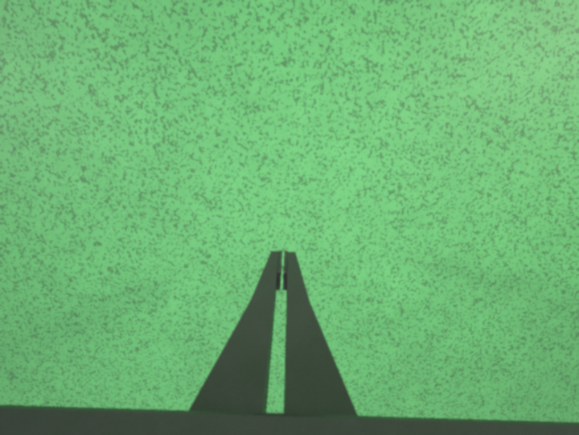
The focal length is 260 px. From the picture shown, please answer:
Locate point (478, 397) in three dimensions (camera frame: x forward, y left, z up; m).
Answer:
(0.222, -0.161, -0.153)

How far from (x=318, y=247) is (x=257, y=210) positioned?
1.88 inches

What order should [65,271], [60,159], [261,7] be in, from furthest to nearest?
1. [65,271]
2. [60,159]
3. [261,7]

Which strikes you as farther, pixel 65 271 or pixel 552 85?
pixel 65 271

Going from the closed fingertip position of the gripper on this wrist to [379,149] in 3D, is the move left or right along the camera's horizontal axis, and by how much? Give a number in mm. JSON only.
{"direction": "right", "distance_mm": 58}

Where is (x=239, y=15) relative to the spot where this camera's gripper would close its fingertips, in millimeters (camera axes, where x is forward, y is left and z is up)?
(6, 23, 126)

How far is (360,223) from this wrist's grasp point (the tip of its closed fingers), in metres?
0.067

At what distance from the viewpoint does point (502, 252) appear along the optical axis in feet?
0.594

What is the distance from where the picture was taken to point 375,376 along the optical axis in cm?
21.3

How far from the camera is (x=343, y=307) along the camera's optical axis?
0.192 metres

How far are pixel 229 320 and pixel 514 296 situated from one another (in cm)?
21.1

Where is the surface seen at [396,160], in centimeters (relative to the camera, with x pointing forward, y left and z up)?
(16.1, -6.6, 3.5)

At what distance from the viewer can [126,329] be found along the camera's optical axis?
194 mm

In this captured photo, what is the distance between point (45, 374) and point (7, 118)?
192 millimetres

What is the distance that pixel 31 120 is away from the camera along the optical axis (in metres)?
0.150

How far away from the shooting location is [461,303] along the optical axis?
0.633 ft

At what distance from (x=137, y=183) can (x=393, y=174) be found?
0.159 meters

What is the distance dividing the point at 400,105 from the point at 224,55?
0.103 meters

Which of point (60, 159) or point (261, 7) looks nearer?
point (261, 7)

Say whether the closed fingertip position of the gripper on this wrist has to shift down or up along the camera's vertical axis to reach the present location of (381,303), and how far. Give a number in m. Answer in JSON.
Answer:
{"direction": "down", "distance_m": 0.042}

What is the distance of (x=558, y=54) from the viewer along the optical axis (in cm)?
14.5

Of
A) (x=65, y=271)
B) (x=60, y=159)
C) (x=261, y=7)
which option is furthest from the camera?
(x=65, y=271)

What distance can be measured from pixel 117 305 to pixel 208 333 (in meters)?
0.068

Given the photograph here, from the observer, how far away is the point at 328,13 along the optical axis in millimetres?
137

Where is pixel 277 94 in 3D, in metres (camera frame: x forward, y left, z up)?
(0.148, 0.007, 0.070)

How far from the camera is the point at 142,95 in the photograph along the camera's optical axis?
0.482ft

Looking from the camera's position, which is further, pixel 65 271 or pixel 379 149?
pixel 65 271
